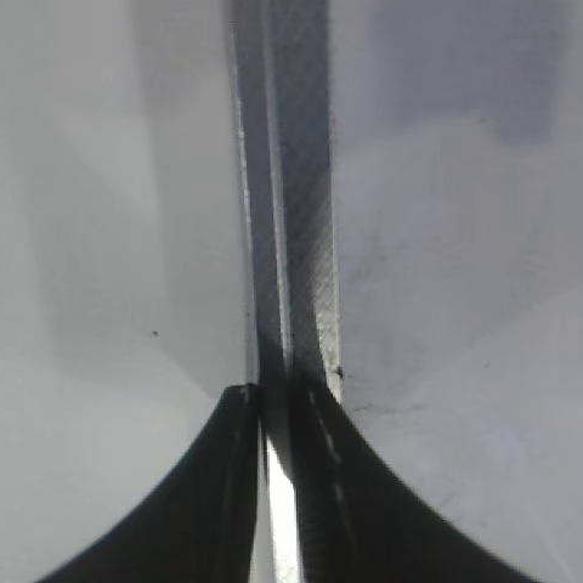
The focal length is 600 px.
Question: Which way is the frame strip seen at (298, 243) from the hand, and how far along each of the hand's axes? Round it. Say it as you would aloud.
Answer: Right by zero centimetres / up by four centimetres / forward by one centimetre.

